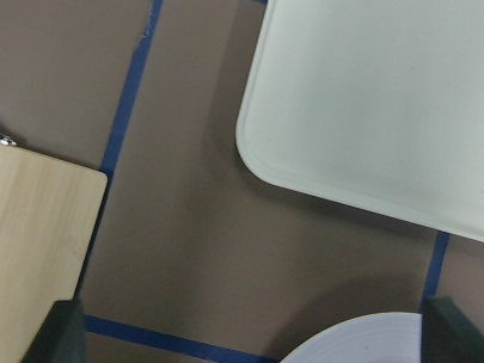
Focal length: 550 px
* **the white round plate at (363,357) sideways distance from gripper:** 9 cm to the right
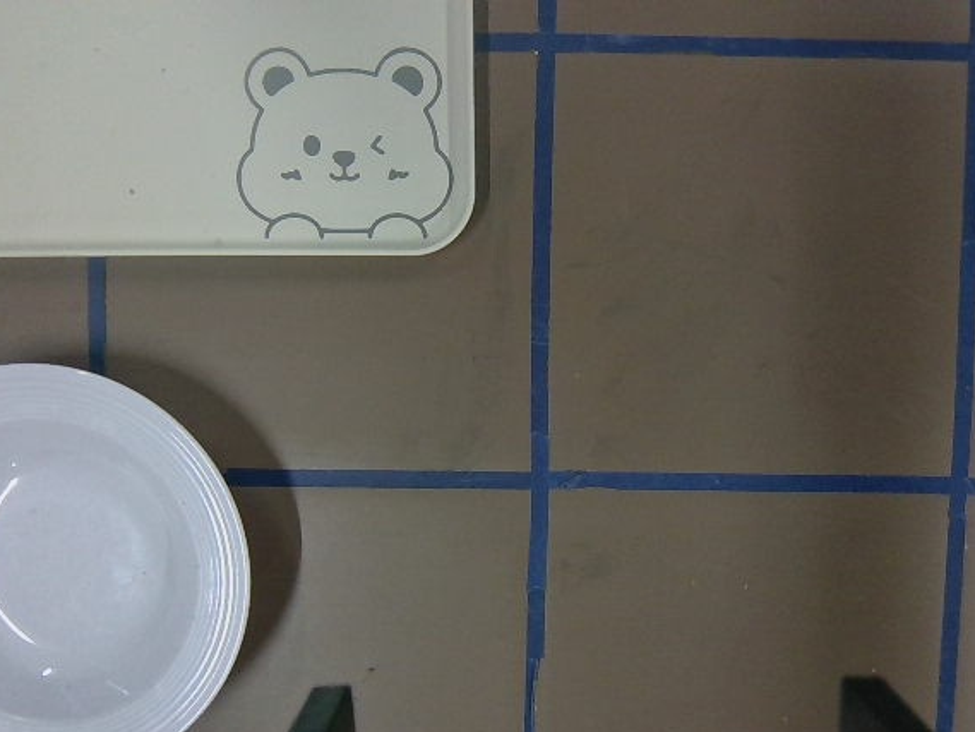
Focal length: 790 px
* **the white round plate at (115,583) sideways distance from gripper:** 24 cm to the left
